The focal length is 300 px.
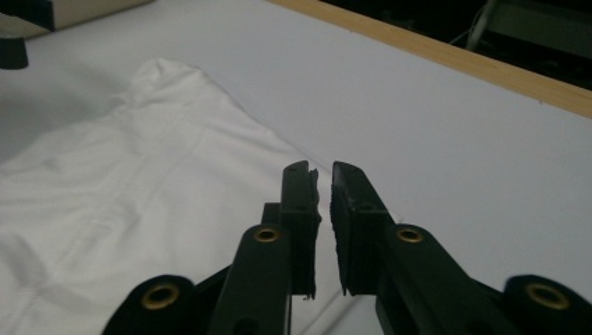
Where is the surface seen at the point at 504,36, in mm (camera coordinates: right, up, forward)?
(982, 612, 1412)

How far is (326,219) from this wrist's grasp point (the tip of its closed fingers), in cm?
6.7

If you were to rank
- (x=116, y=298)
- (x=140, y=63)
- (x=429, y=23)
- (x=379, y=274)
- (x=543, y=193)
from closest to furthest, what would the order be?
(x=379, y=274) → (x=116, y=298) → (x=543, y=193) → (x=140, y=63) → (x=429, y=23)

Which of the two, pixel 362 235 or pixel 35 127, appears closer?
pixel 362 235

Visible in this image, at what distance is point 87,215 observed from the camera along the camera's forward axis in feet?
0.552

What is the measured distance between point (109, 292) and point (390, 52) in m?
0.316

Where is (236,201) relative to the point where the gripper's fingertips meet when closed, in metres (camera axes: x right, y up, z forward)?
(-0.044, -0.014, 0.068)

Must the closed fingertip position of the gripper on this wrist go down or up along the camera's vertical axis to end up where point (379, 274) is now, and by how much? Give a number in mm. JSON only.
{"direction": "down", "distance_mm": 20}

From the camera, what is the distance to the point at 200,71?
27.0cm

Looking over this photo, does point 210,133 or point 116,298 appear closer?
point 116,298

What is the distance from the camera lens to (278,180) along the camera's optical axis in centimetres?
19.3

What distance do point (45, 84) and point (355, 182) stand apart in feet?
0.974

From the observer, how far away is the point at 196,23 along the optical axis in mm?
351

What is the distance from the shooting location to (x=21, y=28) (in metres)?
0.298

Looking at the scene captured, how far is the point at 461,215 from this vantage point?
184 mm

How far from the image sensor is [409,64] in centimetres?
30.4

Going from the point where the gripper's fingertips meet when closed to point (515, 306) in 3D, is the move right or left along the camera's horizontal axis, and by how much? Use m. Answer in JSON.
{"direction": "right", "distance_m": 0.029}

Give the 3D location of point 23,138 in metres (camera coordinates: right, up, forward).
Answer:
(-0.193, 0.020, 0.214)

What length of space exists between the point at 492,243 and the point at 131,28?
39.0 centimetres

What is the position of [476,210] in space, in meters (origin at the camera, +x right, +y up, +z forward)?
(0.112, -0.026, 0.187)

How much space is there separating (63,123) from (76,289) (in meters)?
0.141

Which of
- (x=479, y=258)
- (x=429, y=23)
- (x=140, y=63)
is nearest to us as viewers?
(x=479, y=258)

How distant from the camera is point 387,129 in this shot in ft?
0.773

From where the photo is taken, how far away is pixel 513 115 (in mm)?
255

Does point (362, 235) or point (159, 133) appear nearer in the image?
point (362, 235)

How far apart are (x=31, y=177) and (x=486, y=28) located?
1.708 metres

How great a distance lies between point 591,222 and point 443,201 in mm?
90
